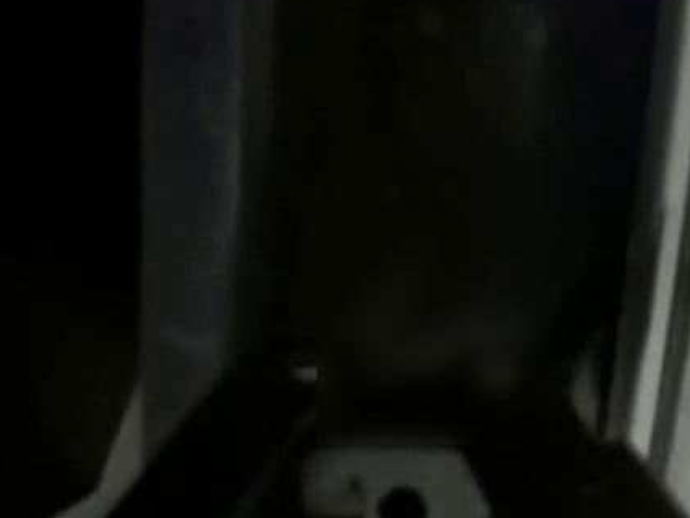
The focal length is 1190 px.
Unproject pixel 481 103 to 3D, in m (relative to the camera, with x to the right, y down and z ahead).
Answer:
(0.016, -0.018, 0.134)

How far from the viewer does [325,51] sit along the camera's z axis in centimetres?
13.1

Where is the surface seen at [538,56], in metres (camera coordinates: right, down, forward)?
(0.022, -0.023, 0.132)

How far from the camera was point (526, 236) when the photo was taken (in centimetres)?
13.8

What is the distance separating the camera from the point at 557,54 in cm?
13.1

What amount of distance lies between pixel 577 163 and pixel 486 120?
11 millimetres

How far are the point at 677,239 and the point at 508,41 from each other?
0.103 ft

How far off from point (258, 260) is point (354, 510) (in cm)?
3.8

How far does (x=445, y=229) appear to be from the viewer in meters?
0.140

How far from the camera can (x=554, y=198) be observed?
136mm

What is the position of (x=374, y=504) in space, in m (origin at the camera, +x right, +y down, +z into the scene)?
(0.003, 0.021, 0.104)

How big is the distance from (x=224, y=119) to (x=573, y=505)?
0.174 ft

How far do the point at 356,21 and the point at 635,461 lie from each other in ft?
0.190

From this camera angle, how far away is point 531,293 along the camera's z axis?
140 mm

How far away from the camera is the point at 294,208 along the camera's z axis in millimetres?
136

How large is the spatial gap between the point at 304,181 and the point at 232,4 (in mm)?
23

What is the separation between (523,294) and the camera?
14.0 centimetres

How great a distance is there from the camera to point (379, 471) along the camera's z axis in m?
0.108
